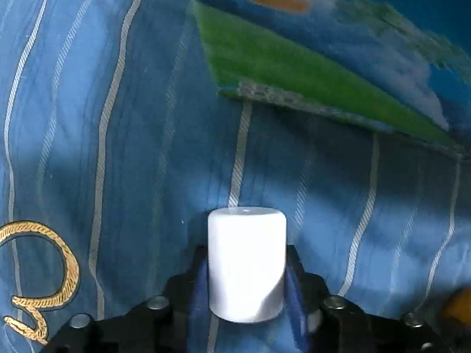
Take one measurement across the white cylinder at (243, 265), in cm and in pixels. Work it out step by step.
True size ≈ 3.1 cm
Opposite edges: (208, 265), (284, 265)
Size in pixels = 284 − 208 = 76 px
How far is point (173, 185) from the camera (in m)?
0.12
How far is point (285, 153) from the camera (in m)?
0.13
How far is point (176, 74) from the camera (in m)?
0.12
